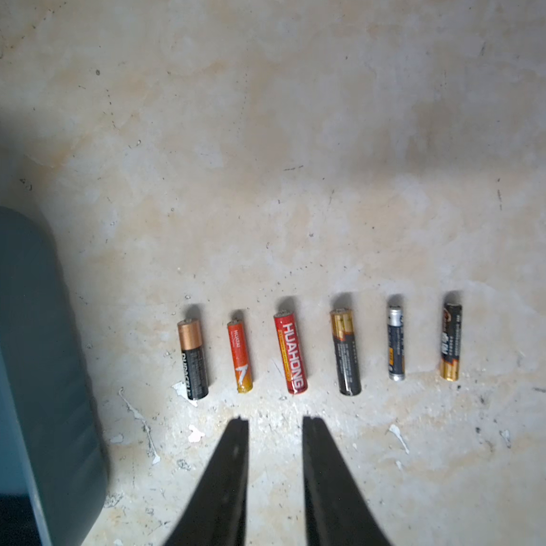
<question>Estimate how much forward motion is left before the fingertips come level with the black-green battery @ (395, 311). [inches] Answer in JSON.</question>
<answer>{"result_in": 3.9}</answer>
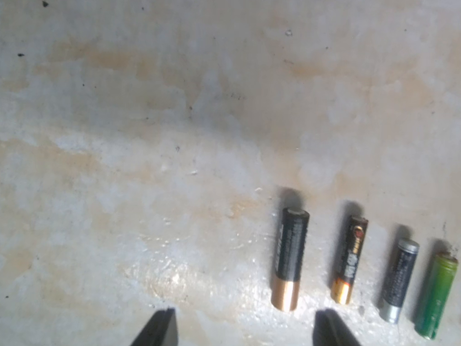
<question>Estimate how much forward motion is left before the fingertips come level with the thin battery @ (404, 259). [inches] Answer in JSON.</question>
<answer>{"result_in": 2.1}</answer>
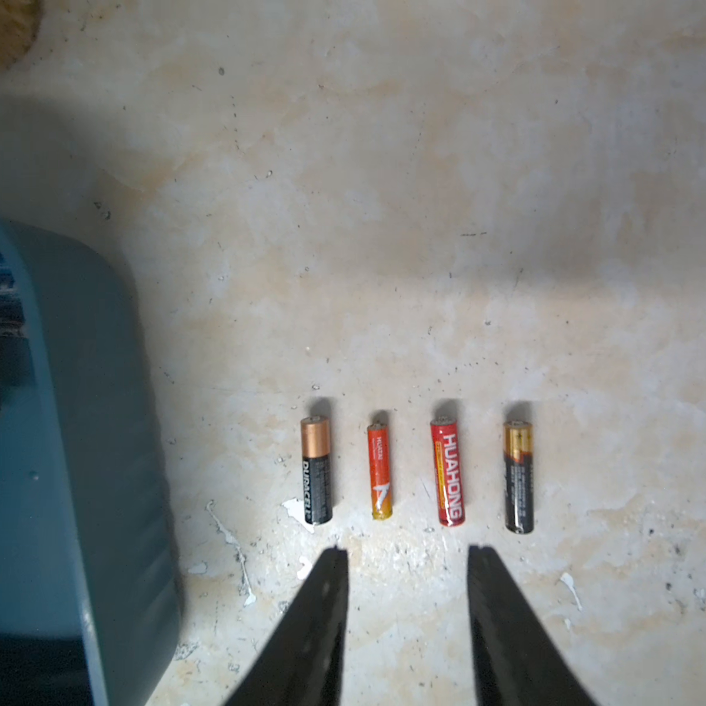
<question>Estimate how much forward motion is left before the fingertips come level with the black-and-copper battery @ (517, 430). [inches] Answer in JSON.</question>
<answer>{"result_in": 3.6}</answer>
